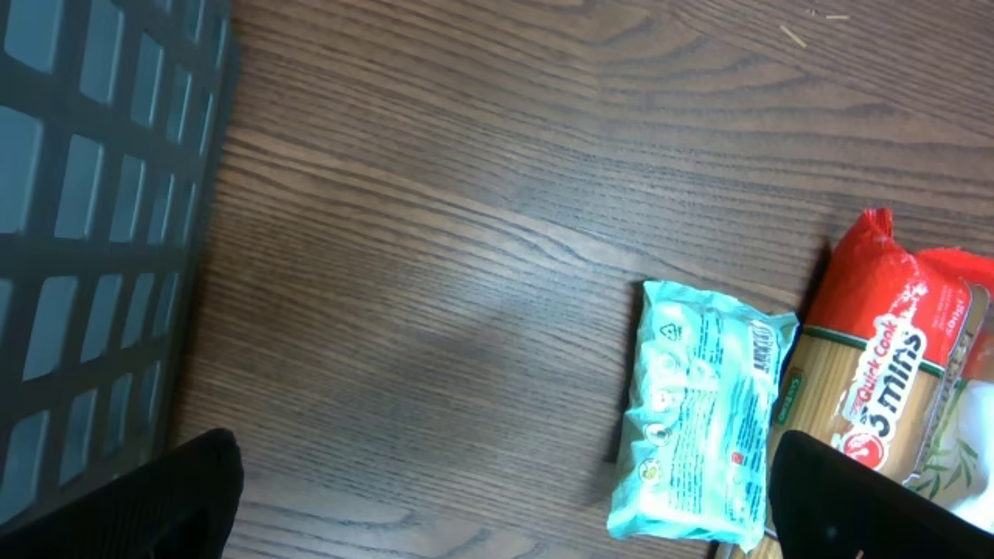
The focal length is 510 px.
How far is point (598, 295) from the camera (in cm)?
26.8
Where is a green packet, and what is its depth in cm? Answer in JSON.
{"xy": [712, 343], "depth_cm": 25.1}
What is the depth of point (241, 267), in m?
0.251
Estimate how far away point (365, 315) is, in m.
0.257
